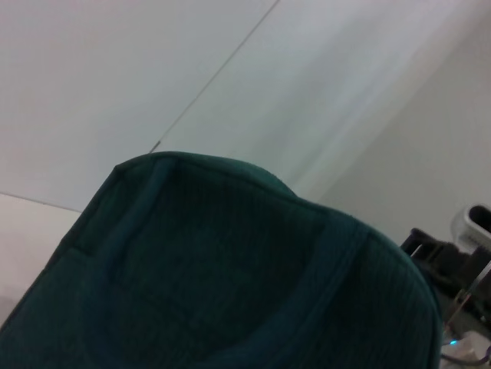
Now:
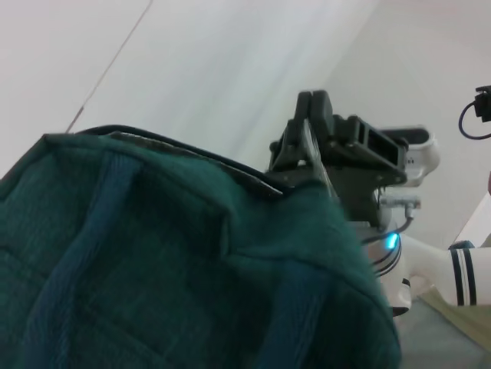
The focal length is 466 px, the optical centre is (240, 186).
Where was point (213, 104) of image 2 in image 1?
[274, 145]
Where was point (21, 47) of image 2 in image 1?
[120, 89]
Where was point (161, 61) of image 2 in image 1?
[233, 105]
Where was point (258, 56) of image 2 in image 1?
[322, 103]
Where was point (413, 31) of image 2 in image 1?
[479, 90]
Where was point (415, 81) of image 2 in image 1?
[476, 139]
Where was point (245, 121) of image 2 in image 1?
[301, 162]
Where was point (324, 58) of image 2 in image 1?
[386, 107]
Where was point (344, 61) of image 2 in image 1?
[406, 111]
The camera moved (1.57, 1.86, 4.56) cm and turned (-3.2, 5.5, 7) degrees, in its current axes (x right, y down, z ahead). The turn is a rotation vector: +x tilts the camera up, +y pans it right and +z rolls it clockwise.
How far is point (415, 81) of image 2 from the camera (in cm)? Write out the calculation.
Match in image 1: (476, 139)
Lens distortion: small
With the camera's turn undone = (476, 139) rotated by (3.2, -5.5, -7) degrees = (415, 90)
Shift in y = 90 − 81 = 9 px, too small to triangulate
Depth ≈ 158.0 cm
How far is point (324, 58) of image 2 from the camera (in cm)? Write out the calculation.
Match in image 1: (386, 107)
Lens distortion: small
With the camera's turn undone = (386, 107) rotated by (3.2, -5.5, -7) degrees = (328, 68)
Shift in y = 68 − 58 = 10 px
Pixels from centre = 68 − 186 = -118 px
Depth = (focal length × move down − pixels from centre × move ahead) / shift = (466 × 1.86 − (-118) × 4.56) / 10 = (866.76 − (-538.08)) / 10 = 1404.84 / 10 = 140.5 cm
